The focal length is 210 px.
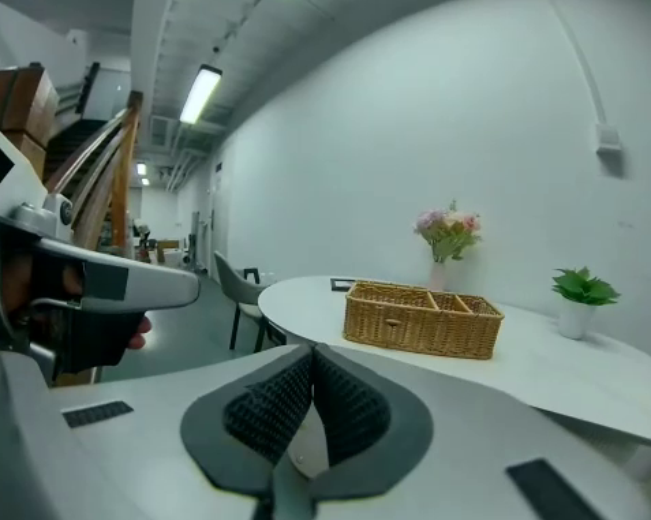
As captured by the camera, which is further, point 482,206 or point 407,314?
point 482,206

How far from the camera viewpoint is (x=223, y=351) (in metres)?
1.494

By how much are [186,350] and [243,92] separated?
3081 millimetres

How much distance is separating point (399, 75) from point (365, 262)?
3.294ft

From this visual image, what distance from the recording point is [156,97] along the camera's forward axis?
1.836 meters

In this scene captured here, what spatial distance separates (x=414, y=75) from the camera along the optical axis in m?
0.748

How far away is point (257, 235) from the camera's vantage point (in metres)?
1.973

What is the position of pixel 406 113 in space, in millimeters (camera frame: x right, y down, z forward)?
(396, -688, 819)

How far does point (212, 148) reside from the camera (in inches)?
130.44

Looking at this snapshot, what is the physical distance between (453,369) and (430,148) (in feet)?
2.754

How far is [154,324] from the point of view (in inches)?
65.16

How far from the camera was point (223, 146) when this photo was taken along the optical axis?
110.62 inches

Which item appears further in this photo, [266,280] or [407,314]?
[266,280]

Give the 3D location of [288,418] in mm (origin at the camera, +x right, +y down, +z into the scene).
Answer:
(-16, 72, 81)

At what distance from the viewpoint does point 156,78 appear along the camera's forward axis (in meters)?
1.486

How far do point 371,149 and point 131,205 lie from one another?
5.232 metres

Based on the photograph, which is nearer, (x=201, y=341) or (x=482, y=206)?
(x=482, y=206)

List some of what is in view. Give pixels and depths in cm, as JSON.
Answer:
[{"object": "box", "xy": [422, 318], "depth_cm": 36.9}]
